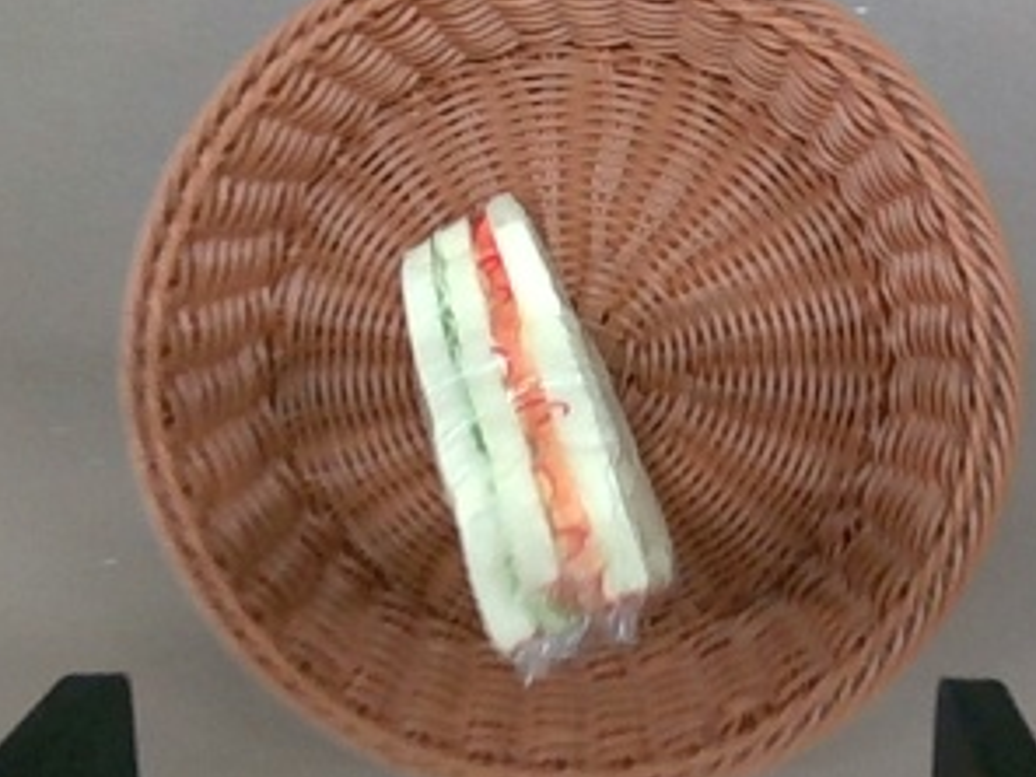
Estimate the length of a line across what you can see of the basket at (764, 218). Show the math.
True size: about 29.0 cm
Edge pixels: (127, 364), (1016, 364)
Size in pixels = 1016 - 127 = 889 px
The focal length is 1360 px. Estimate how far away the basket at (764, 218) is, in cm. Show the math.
Depth = focal length * true size / size in pixels = 1360 * 29.0 / 889 = 44.4 cm
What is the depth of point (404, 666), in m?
0.479
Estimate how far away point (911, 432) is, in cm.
46.8
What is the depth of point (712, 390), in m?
0.480
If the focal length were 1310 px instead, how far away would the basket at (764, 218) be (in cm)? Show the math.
Depth = focal length * true size / size in pixels = 1310 * 29.0 / 889 = 42.7 cm
